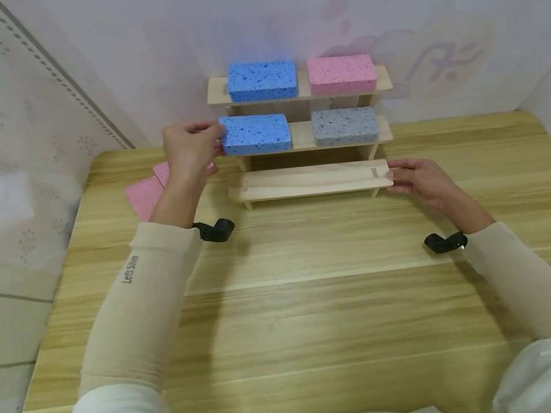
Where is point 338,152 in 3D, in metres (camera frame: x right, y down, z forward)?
(0.135, -0.130, 0.568)

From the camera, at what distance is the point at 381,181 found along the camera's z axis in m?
0.470

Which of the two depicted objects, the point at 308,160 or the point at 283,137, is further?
the point at 308,160

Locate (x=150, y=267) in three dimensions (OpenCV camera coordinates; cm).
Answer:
(-13.2, 7.2, 30.5)

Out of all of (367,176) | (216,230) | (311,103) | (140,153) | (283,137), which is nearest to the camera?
(216,230)

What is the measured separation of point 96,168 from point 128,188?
4.26 inches

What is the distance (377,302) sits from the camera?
42.2 cm

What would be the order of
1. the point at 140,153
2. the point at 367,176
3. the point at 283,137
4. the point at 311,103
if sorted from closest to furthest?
the point at 283,137
the point at 367,176
the point at 311,103
the point at 140,153

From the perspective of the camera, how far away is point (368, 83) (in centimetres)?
40.1

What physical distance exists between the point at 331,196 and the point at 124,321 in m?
0.369

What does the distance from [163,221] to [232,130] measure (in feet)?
0.633

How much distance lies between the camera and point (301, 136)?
0.469m

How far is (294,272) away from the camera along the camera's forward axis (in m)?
0.466

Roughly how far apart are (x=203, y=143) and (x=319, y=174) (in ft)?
0.714

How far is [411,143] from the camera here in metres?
0.559

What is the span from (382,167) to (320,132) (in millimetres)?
146

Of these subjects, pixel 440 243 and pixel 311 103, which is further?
pixel 311 103

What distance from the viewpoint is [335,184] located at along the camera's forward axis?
48.1 cm

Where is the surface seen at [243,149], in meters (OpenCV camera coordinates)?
(-0.049, -0.099, 0.432)

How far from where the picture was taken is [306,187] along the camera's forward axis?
485 mm

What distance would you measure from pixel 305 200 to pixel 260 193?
0.087 meters

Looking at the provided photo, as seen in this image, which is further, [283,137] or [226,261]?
[226,261]

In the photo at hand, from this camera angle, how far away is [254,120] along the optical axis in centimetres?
44.7
